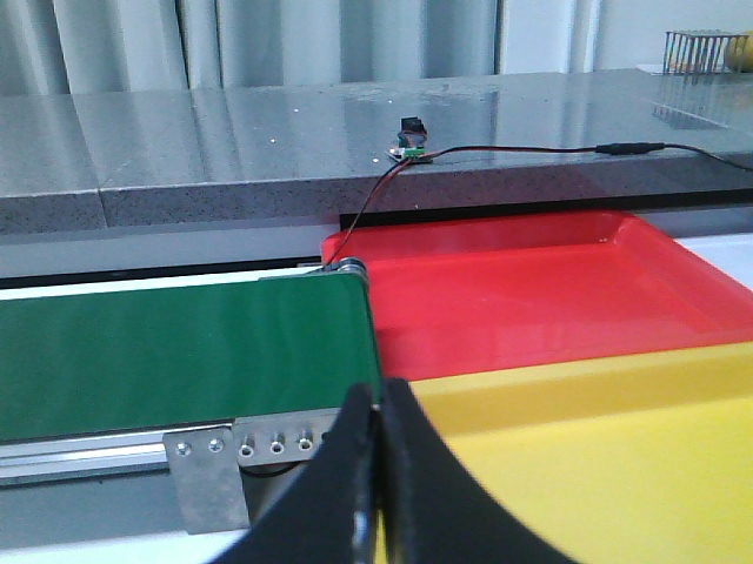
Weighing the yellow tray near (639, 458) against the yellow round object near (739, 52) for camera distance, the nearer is the yellow tray.
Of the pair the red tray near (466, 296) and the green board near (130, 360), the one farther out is the red tray.
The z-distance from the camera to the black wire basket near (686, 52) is 108.6 cm.
